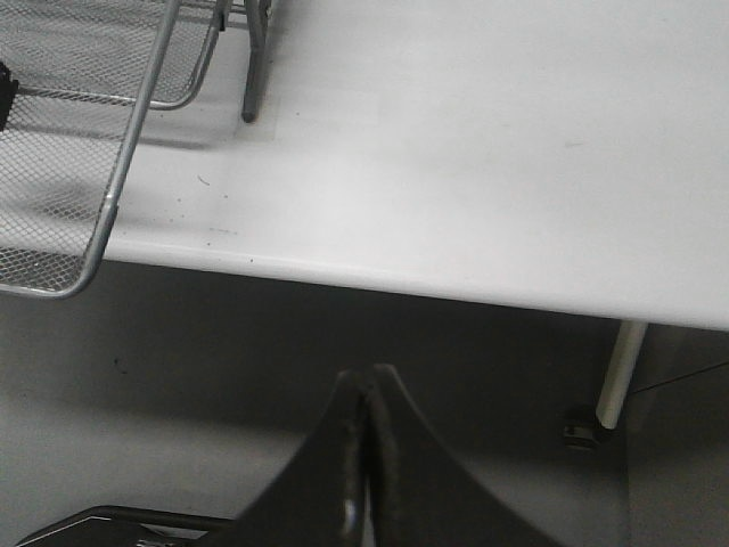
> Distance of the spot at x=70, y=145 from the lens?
41.2 cm.
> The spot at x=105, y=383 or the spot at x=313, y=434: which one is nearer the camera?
The spot at x=313, y=434.
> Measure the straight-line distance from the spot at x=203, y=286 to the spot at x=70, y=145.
72.5 cm.
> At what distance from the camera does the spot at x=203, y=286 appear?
111.7 cm.
